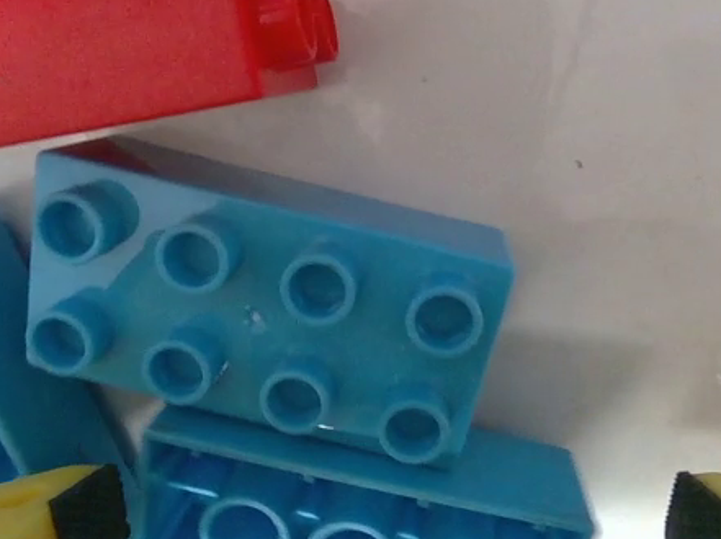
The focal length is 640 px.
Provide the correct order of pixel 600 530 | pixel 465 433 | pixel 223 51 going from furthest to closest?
pixel 600 530
pixel 465 433
pixel 223 51

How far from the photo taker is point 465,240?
0.088m

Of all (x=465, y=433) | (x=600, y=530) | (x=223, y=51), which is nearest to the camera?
(x=223, y=51)

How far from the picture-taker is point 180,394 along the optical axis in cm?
8.9

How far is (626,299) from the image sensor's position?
0.327 ft

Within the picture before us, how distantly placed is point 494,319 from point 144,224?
0.047 m

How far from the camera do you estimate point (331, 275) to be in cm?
8.5

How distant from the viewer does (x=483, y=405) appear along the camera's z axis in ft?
0.355

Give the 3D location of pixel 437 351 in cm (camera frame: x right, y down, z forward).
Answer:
(1.0, 1.1, 8.2)

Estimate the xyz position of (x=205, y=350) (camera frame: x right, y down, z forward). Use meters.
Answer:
(-0.021, 0.011, 0.086)

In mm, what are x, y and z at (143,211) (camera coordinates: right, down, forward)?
(-28, -8, 85)

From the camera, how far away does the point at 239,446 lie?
0.092 m

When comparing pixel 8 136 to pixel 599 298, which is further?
pixel 599 298

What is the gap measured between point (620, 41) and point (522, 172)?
0.023m

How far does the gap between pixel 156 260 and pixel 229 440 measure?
28 mm

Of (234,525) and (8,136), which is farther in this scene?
(234,525)

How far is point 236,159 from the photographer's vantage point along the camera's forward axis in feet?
0.331

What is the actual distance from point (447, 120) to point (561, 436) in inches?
2.24

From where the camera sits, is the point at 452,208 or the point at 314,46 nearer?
the point at 314,46

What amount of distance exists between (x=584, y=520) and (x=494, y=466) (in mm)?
15

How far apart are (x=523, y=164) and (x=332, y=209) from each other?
1.19 inches

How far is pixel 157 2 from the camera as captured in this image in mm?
65

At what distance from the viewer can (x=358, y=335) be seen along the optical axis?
0.283 feet
